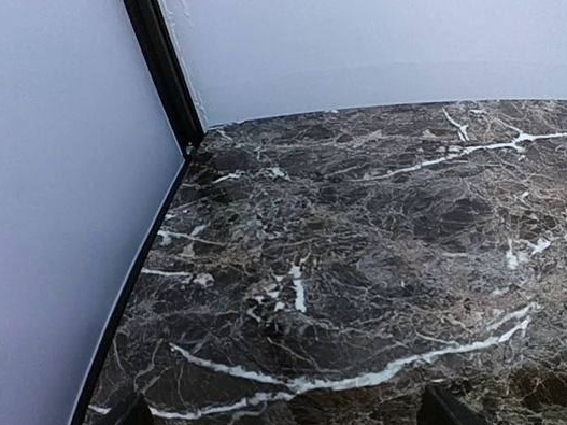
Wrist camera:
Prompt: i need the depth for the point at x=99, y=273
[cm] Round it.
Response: 29

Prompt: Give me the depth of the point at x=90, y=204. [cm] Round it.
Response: 29

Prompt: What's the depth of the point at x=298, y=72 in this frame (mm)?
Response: 428

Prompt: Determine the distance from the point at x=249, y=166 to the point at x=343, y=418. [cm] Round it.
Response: 26

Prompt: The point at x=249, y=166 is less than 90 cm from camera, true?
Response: Yes.

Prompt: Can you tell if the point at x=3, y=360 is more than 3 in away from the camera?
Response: Yes.

